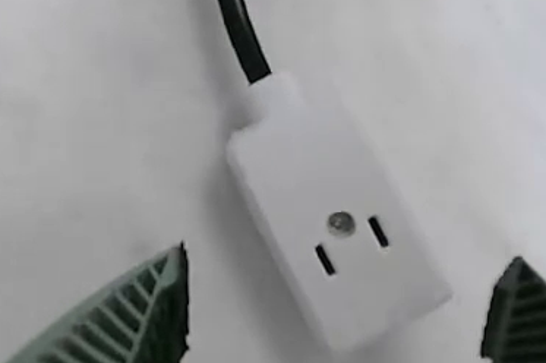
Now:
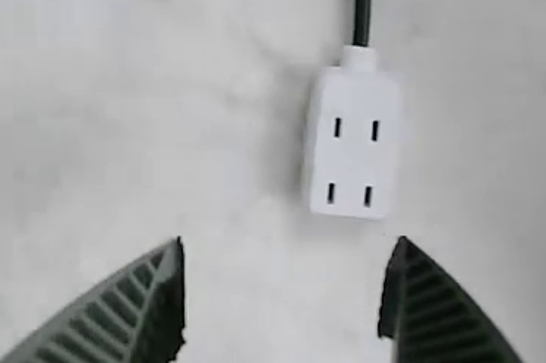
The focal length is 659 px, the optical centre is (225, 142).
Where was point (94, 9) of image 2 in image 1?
out of view
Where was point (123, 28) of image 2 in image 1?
out of view
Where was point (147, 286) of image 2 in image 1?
on the gripper
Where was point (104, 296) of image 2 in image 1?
on the gripper
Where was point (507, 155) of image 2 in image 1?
out of view
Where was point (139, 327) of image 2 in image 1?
on the gripper
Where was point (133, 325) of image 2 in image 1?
on the gripper
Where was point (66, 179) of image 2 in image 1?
out of view
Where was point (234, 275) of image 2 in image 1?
out of view
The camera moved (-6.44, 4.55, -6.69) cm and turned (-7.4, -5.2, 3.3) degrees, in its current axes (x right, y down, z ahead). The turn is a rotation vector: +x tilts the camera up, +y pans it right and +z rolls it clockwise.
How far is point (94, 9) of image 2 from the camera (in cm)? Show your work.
Same point in image 1: out of view, so can't triangulate
Estimated depth ~ 22.8 cm
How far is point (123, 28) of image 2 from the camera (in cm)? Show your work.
Same point in image 1: out of view, so can't triangulate
Estimated depth ~ 22.9 cm
